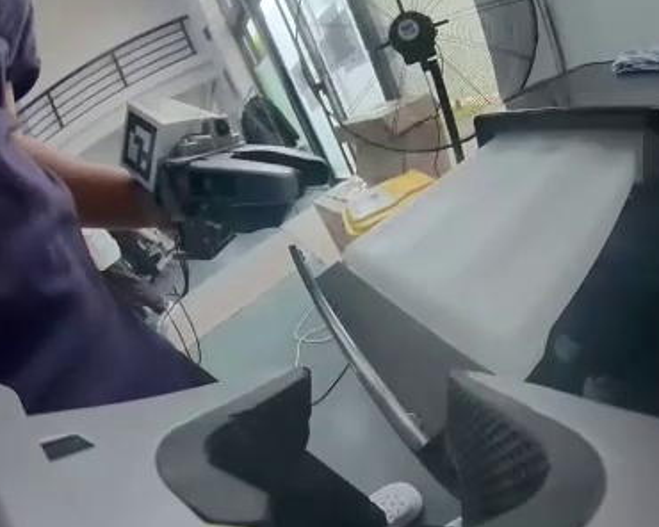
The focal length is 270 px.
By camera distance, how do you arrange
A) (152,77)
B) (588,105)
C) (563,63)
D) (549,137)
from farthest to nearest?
(152,77) → (563,63) → (549,137) → (588,105)

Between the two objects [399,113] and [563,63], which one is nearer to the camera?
[563,63]

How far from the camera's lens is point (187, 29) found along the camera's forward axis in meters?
3.397

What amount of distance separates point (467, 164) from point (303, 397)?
0.296 meters

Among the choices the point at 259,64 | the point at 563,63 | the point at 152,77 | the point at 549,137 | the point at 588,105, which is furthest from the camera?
the point at 152,77

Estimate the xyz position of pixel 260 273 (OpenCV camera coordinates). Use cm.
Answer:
(-56.3, 8.4, 222.4)

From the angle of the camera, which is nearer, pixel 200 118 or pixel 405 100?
pixel 200 118

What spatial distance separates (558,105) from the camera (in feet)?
0.605

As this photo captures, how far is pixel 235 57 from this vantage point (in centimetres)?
307.8

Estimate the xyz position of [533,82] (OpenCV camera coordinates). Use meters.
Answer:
(0.690, -0.628, 0.644)

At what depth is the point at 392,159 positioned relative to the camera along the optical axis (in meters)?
1.332

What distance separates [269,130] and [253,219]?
122.18 inches

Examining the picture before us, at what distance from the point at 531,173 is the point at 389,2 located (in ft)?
5.723

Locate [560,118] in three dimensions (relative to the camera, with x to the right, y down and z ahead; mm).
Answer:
(230, -146, 188)

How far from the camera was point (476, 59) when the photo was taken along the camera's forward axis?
3.053 feet

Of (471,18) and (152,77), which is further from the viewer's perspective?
(152,77)

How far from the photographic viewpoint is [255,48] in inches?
112.33

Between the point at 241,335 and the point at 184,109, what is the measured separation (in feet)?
5.801

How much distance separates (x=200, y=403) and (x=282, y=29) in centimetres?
314.8

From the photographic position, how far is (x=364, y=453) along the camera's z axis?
0.917 m

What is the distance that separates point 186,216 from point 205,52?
4.872m

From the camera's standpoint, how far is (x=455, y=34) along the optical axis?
3.026ft

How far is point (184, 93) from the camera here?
3817 millimetres
